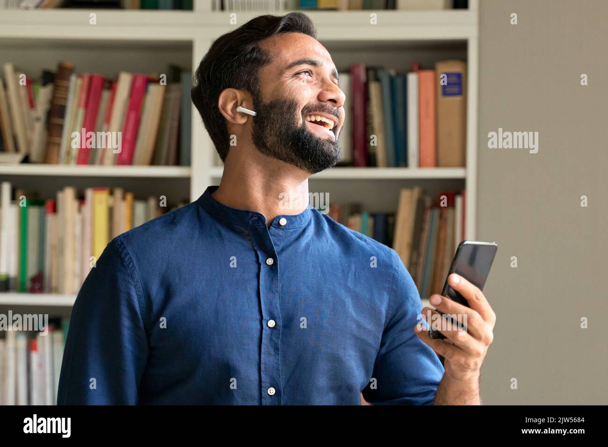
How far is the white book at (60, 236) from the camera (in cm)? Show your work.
Endpoints: (60, 190), (61, 293)
Real size ≈ 33.7 cm
Apparent size = √((61 − 60)² + (293 − 190)²) = 103 px
Focal length ≈ 620 px
Depth = focal length × real size ÷ apparent size = 620 × 33.7 ÷ 103 = 202.9 cm
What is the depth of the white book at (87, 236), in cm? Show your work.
Endpoints: (87, 189), (86, 277)
Real size ≈ 28.9 cm
Apparent size = √((87 − 86)² + (277 − 189)²) = 88 px
Depth = focal length × real size ÷ apparent size = 620 × 28.9 ÷ 88 = 203.6 cm
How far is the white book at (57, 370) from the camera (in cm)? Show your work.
Endpoints: (55, 330), (56, 402)
Real size ≈ 23.9 cm
Apparent size = √((56 − 55)² + (402 − 330)²) = 72 px
Depth = focal length × real size ÷ apparent size = 620 × 23.9 ÷ 72 = 205.8 cm
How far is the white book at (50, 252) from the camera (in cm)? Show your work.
Endpoints: (52, 201), (50, 292)
Real size ≈ 29.9 cm
Apparent size = √((52 − 50)² + (292 − 201)²) = 91 px
Depth = focal length × real size ÷ apparent size = 620 × 29.9 ÷ 91 = 203.7 cm
